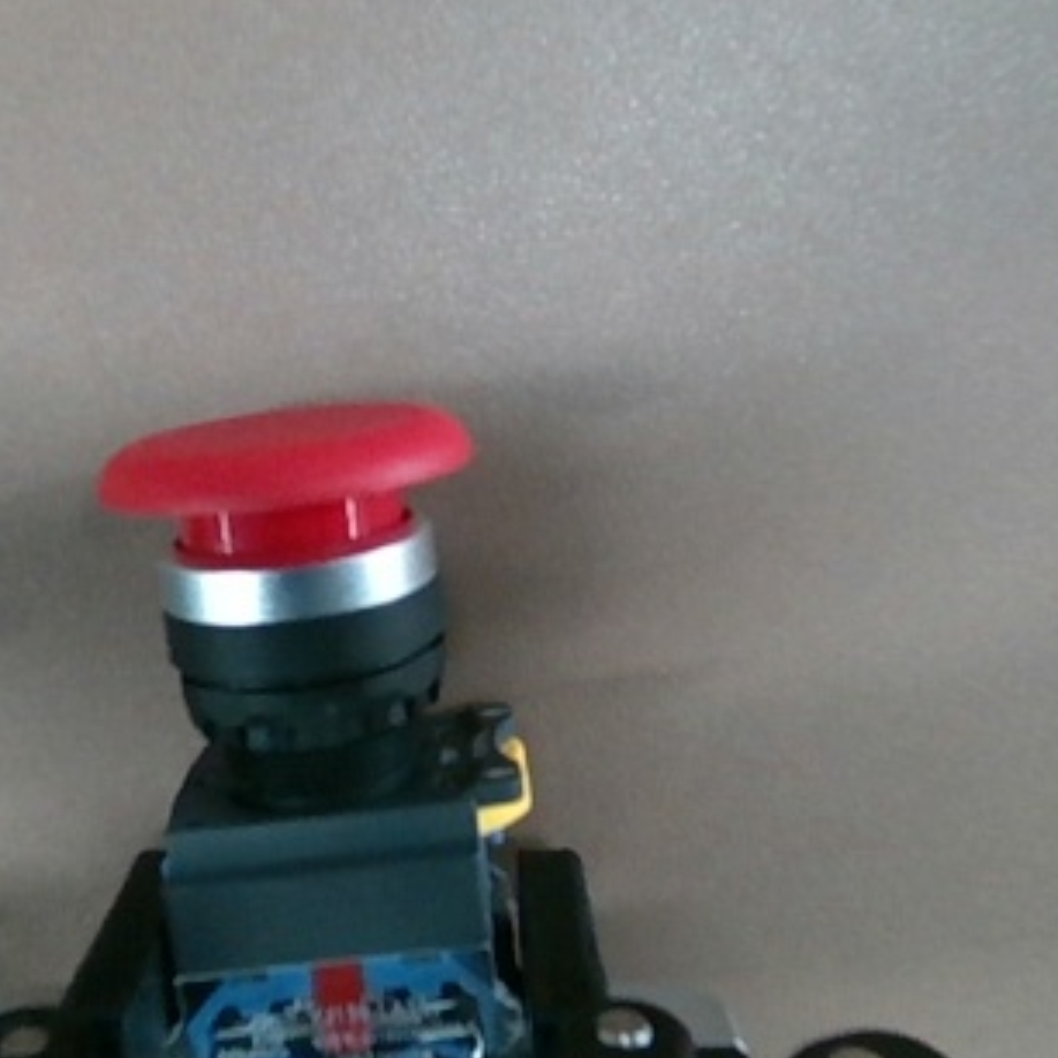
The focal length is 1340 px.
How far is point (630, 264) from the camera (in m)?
0.16
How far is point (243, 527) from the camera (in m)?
0.14
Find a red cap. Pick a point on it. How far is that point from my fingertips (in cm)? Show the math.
Where the fingertips would meet: at (355, 921), depth ≈ 16.4 cm
Red cap: at (302, 482), depth ≈ 13.7 cm
Forward = object depth − fingertip depth = 13.7 − 16.4 = -2.7 cm
Right of the fingertips ≈ -0.4 cm
Down from the fingertips ≈ -5.5 cm
Distance = √(forward² + right² + down²) = √((-2.7)² + (-0.4)² + (-5.5)²) = 6.1 cm
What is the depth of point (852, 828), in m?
0.17
